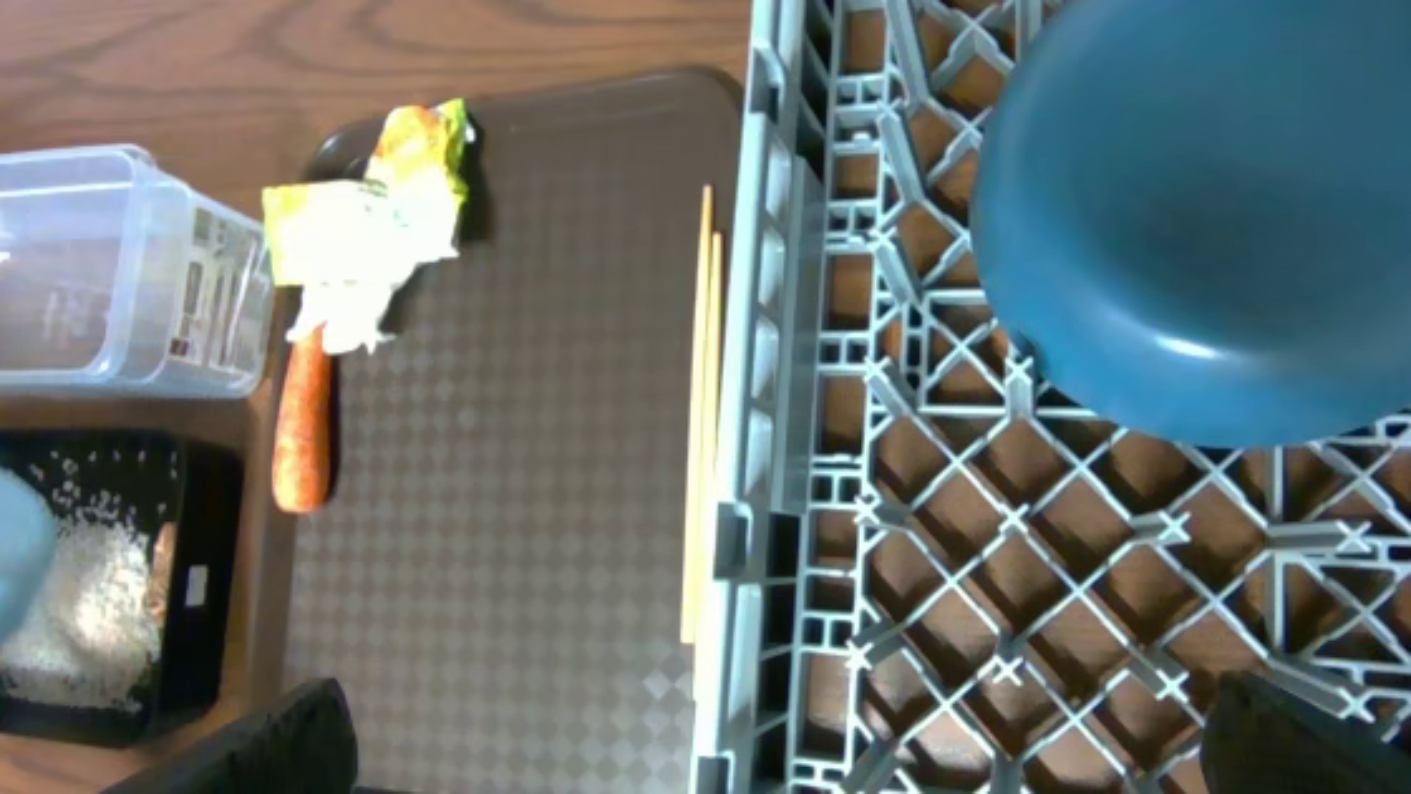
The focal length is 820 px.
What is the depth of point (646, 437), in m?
0.43
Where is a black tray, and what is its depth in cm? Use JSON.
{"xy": [154, 467], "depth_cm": 48.7}
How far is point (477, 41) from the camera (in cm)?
50.9
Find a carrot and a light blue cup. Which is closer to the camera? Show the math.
Carrot: at (301, 475), depth ~ 47.4 cm
Light blue cup: at (1281, 175), depth ~ 26.1 cm
Comparison: 26.1 < 47.4
Closer: light blue cup
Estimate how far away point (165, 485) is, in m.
0.48
